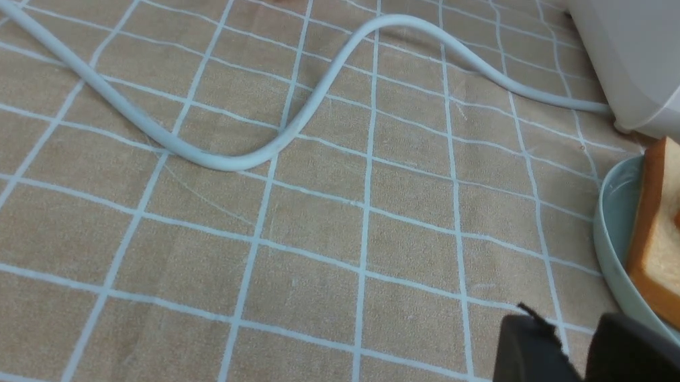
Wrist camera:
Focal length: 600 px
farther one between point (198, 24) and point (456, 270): point (198, 24)
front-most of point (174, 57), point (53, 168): point (53, 168)
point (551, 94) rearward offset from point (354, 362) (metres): 0.188
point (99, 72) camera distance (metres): 0.278
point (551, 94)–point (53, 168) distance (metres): 0.314
